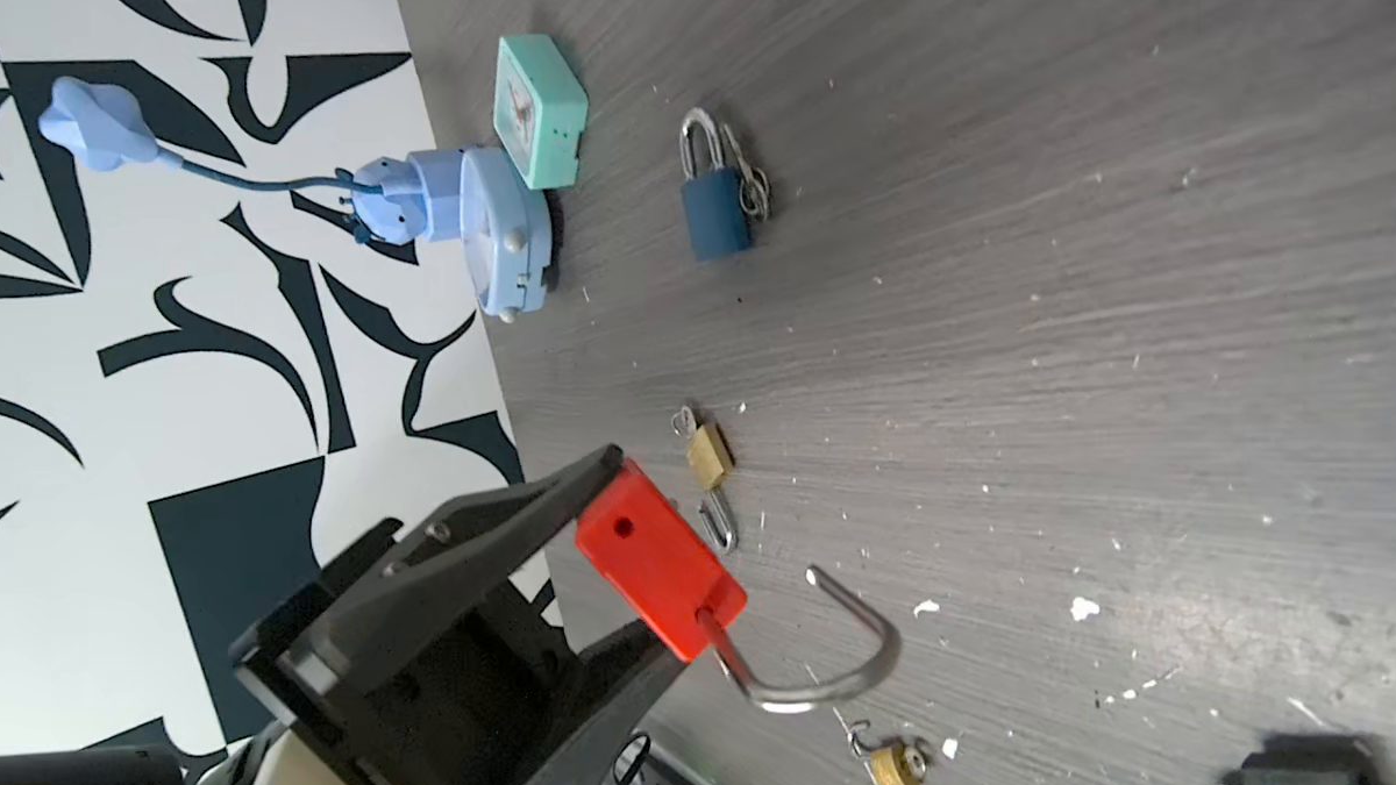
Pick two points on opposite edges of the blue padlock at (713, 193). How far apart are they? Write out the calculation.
Real size: about 6.7 cm
Edge pixels: (702, 111), (722, 256)
Size in pixels = sqrt((722 - 702)^2 + (256 - 111)^2) = 146 px
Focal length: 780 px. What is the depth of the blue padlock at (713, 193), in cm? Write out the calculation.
Distance from the camera = focal length * real size / size in pixels = 780 * 6.7 / 146 = 35.8 cm
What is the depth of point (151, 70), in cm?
64.9
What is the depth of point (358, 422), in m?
0.737
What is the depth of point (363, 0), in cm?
73.0
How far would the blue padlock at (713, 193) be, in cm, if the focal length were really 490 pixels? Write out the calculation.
Distance from the camera = focal length * real size / size in pixels = 490 * 6.7 / 146 = 22.5 cm
